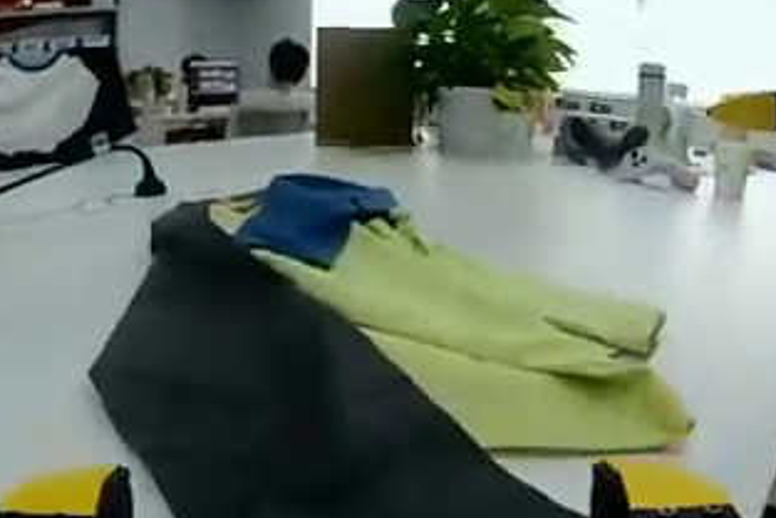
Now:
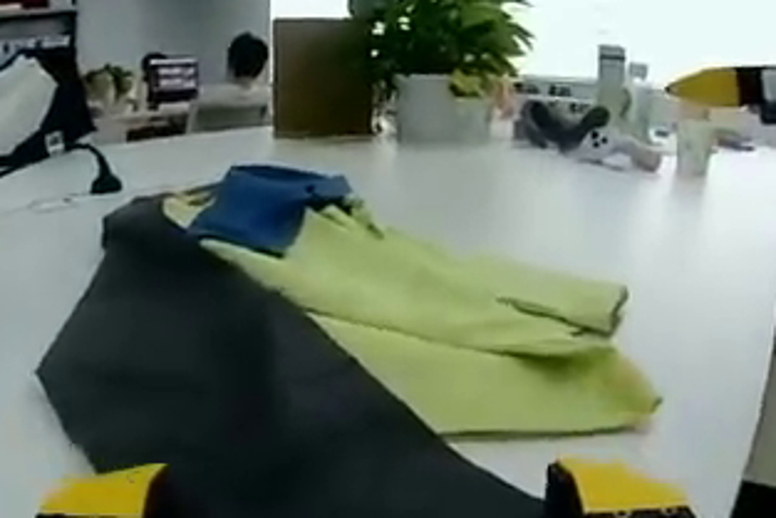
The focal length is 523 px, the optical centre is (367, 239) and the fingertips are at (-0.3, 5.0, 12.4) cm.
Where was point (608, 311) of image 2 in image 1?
[646, 334]
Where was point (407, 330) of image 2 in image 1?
[455, 347]
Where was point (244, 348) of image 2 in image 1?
[300, 361]
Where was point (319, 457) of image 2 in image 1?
[374, 470]
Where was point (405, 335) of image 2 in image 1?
[453, 352]
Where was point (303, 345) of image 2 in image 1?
[358, 360]
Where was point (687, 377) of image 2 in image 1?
[722, 399]
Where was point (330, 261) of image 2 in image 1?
[378, 275]
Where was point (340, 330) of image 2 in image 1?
[391, 345]
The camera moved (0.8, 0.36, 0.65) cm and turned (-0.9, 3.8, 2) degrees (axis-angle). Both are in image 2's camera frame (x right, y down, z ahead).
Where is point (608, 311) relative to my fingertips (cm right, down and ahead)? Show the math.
Match in image 1: (646, 334)
Lens distortion: too large to triangulate
Estimated depth ≈ 22.8 cm
Right of the camera ≈ 11.5 cm
Down from the camera ≈ 3.4 cm
Offset = (right, down, depth) − fingertips = (11.5, 3.4, 22.8) − (-0.3, 5.0, 12.4) = (11.8, -1.6, 10.4) cm
Between the fingers? no
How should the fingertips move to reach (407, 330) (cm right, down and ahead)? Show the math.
Match in image 1: (455, 347)
Lens distortion: too large to triangulate
Estimated depth ≈ 21.6 cm
Right of the camera = (x − centre x) × depth ÷ focal length = (407 − 367) × 21.6 ÷ 523 = 1.7 cm
Down from the camera = (y − centre y) × depth ÷ focal length = (330 − 239) × 21.6 ÷ 523 = 3.8 cm
Offset = (right, down, depth) − fingertips = (1.7, 3.8, 21.6) − (-0.3, 5.0, 12.4) = (2.0, -1.2, 9.2) cm
Between the fingers? no
